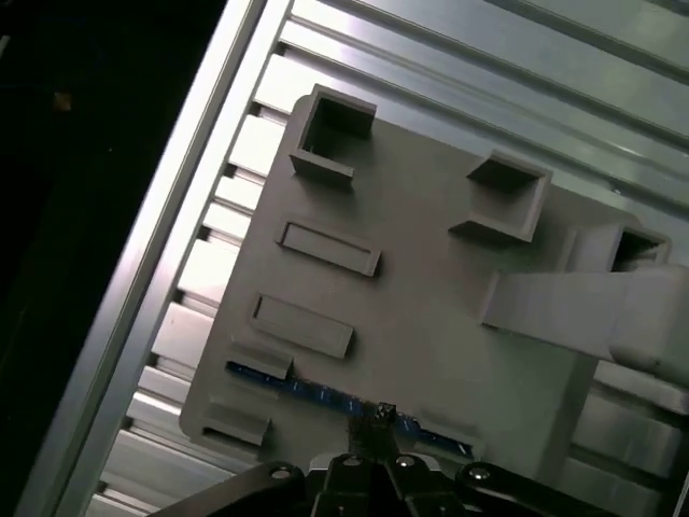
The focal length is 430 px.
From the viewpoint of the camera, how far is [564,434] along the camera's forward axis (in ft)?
0.81

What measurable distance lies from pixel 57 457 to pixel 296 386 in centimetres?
14.8

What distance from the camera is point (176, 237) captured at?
249mm

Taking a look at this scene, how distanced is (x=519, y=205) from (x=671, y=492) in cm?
19.6

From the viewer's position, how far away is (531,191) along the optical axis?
0.21 meters

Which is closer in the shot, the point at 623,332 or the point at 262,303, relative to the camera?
the point at 623,332

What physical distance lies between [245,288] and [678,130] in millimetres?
278

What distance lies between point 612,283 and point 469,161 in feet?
0.44

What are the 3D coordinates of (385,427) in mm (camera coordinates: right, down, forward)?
(15, 57, 148)

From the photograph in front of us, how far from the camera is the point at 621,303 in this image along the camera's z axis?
0.12m

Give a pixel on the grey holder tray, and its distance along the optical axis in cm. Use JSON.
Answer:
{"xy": [432, 311], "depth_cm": 24.5}

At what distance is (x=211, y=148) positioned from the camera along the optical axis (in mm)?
251

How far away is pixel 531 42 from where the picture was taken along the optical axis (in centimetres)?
25.7

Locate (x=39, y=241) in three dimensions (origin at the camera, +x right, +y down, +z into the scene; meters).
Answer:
(-0.734, -0.055, 1.020)

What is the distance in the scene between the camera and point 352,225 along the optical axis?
0.24m

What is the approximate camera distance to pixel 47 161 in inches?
40.44

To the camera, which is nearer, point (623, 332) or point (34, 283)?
point (623, 332)
